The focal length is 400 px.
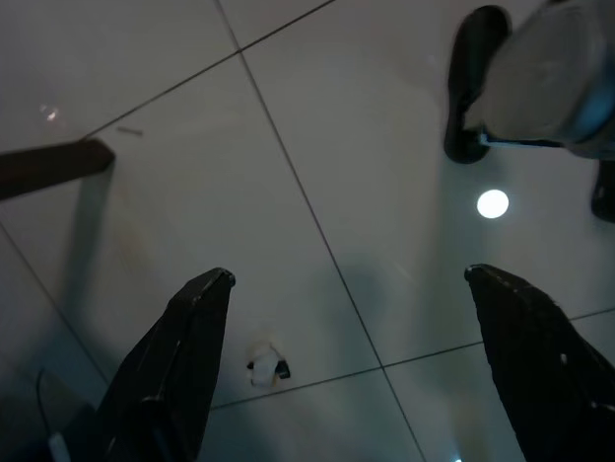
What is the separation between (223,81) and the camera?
0.597 metres

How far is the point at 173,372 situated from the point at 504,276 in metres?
0.076

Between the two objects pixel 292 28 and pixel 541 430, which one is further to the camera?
pixel 292 28

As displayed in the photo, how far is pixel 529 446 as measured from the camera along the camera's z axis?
8.0 centimetres

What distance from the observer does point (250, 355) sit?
78.5 centimetres

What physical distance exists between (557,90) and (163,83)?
55.9 centimetres

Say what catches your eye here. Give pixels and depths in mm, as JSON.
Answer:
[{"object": "small white scrap", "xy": [265, 367], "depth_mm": 768}]

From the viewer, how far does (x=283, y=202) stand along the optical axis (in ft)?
2.130

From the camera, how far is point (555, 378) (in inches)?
2.86

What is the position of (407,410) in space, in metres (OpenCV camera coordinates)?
(0.198, 0.354, 0.792)

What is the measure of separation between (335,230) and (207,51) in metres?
0.333

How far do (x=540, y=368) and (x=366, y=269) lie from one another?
1.984 feet

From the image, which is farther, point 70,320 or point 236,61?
point 70,320

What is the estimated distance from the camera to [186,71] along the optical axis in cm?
60.1

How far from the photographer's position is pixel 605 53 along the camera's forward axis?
0.594ft

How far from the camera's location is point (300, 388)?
817mm

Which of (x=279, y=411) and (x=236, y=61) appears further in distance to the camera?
(x=279, y=411)

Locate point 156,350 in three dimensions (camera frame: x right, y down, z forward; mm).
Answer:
(-28, 22, 74)
